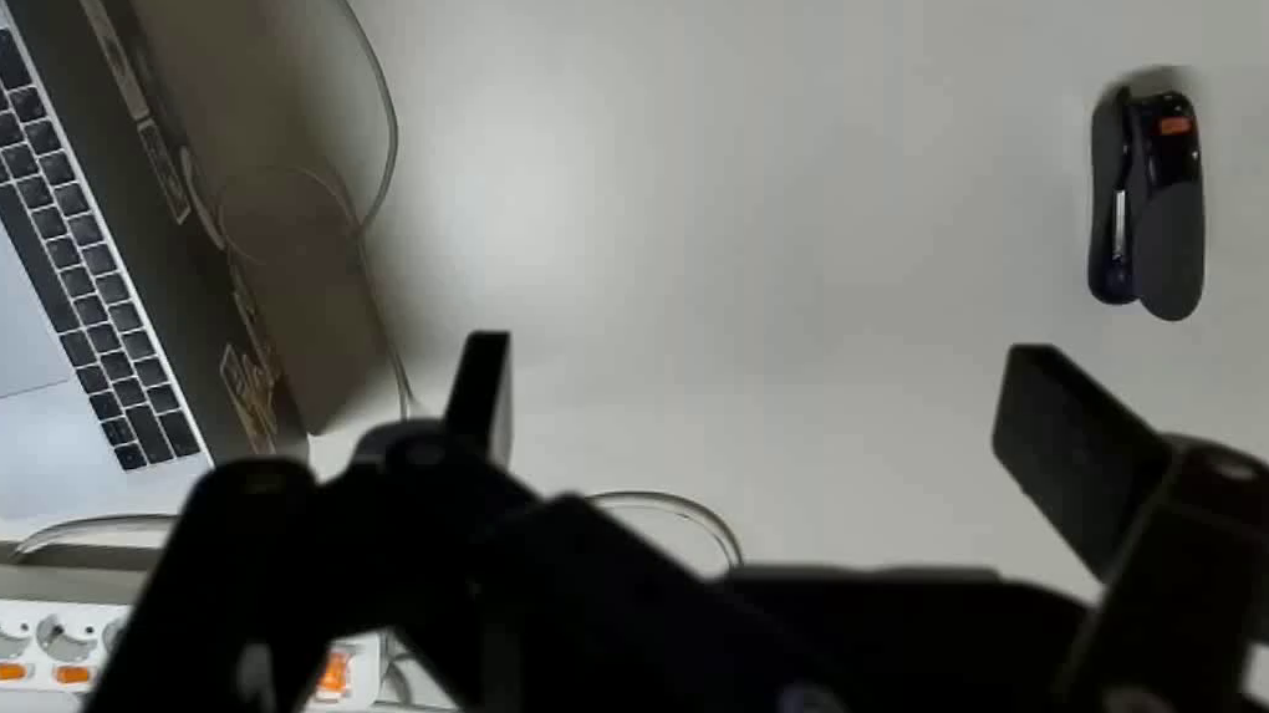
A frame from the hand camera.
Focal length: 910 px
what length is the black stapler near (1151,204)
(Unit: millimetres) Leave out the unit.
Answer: 121
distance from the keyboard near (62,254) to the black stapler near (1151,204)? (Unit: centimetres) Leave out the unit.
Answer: 62.3
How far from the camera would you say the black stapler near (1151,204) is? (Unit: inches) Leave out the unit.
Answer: 19.7
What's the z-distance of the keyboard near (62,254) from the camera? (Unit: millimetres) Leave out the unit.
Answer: 544
